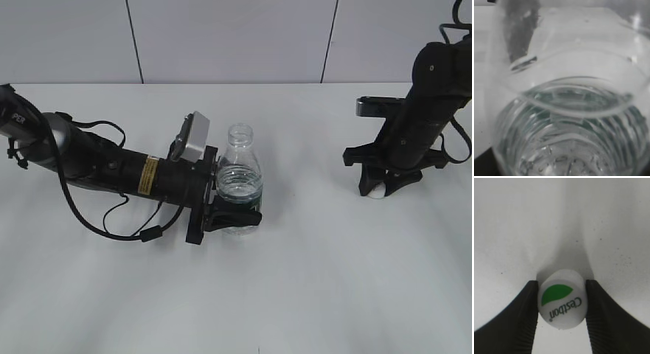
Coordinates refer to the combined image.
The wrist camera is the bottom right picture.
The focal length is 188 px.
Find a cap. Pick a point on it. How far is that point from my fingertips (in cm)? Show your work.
Where the fingertips would meet: at (562, 294), depth ~ 12.1 cm
Cap: at (562, 303), depth ~ 10.8 cm
Forward = object depth - fingertip depth = 10.8 - 12.1 = -1.3 cm
Right of the fingertips ~ 0.0 cm
Down from the fingertips ~ 0.2 cm
Straight-line distance = sqrt(forward**2 + right**2 + down**2) = sqrt((-1.3)**2 + 0.0**2 + 0.2**2) = 1.3 cm
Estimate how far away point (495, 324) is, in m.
0.073
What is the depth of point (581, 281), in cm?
11.1
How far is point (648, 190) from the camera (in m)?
0.097
